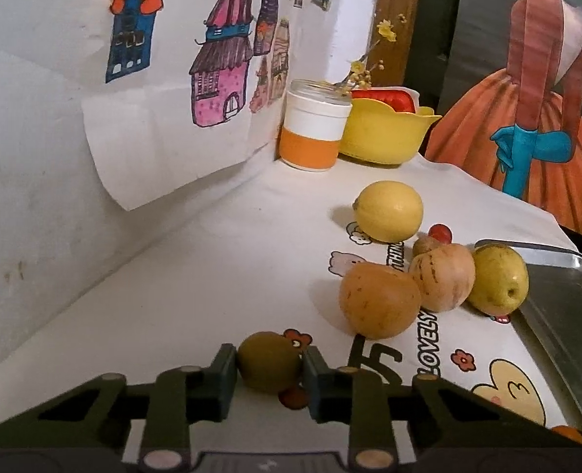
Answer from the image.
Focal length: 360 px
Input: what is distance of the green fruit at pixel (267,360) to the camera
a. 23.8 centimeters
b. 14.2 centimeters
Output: b
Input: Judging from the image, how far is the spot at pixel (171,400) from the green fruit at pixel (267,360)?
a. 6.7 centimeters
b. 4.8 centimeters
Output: a
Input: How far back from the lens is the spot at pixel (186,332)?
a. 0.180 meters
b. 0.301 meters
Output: a
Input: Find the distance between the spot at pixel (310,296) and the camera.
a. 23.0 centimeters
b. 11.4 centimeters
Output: a
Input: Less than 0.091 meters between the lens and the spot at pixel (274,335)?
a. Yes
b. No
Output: b
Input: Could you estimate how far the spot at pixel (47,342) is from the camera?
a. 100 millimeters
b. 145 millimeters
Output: b
